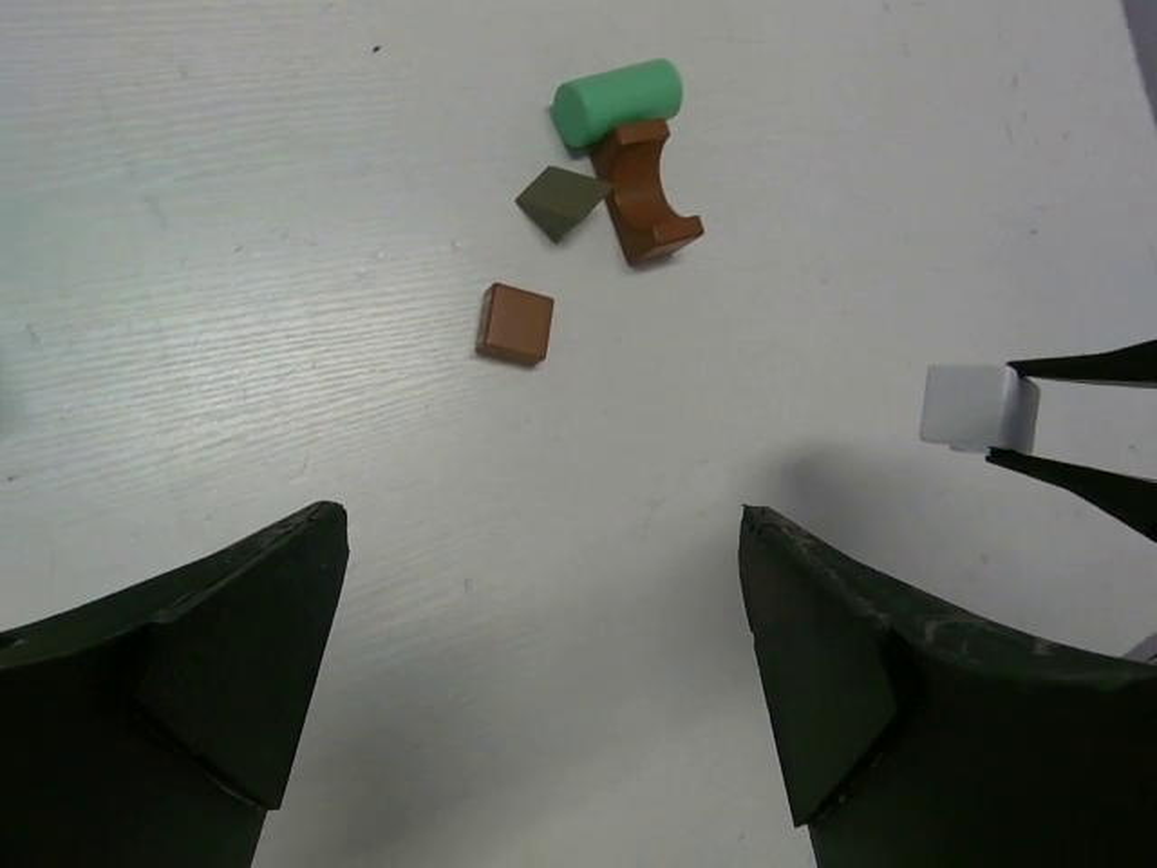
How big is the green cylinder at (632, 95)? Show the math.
Actual size ≈ 6.6 cm
Edges: (554, 122), (680, 79)
Apparent size = sqrt((680 - 554)^2 + (122 - 79)^2) = 133 px
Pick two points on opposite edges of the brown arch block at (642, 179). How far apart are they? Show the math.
Actual size ≈ 6.2 cm
Edges: (623, 125), (668, 253)
Apparent size = sqrt((668 - 623)^2 + (253 - 125)^2) = 136 px
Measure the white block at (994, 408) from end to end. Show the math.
Actual size ≈ 4.1 cm
Edges: (925, 406), (1037, 410)
Apparent size = sqrt((1037 - 925)^2 + (410 - 406)^2) = 112 px
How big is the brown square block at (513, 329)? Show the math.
Actual size ≈ 3.1 cm
Edges: (509, 360), (520, 291)
Apparent size = sqrt((520 - 509)^2 + (360 - 291)^2) = 70 px
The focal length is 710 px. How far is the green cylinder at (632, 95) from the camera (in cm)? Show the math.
Distance from the camera = focal length * actual size / apparent size = 710 * 6.6 / 133 = 35.2 cm
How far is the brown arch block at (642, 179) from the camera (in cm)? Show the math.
Distance from the camera = focal length * actual size / apparent size = 710 * 6.2 / 136 = 32.4 cm
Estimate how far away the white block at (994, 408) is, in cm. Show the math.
Distance from the camera = focal length * actual size / apparent size = 710 * 4.1 / 112 = 26.0 cm
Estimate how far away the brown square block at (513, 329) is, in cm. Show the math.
Distance from the camera = focal length * actual size / apparent size = 710 * 3.1 / 70 = 31.4 cm
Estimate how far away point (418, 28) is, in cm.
32.5
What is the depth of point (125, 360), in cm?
26.6
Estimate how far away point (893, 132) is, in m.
0.446
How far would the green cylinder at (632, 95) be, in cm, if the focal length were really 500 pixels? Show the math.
Distance from the camera = focal length * actual size / apparent size = 500 * 6.6 / 133 = 24.8 cm
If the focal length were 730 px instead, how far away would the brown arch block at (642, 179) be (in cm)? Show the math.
Distance from the camera = focal length * actual size / apparent size = 730 * 6.2 / 136 = 33.3 cm
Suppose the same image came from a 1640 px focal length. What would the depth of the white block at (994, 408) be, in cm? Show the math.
Distance from the camera = focal length * actual size / apparent size = 1640 * 4.1 / 112 = 60.0 cm
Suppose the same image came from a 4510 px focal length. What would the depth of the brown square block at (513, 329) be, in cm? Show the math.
Distance from the camera = focal length * actual size / apparent size = 4510 * 3.1 / 70 = 199.7 cm
